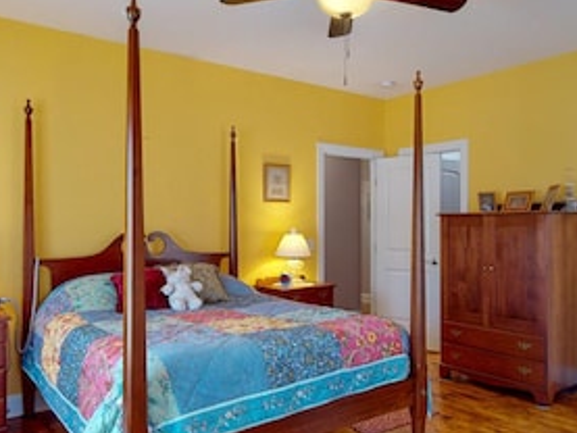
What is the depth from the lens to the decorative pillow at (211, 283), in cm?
412.1
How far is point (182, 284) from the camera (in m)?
3.805
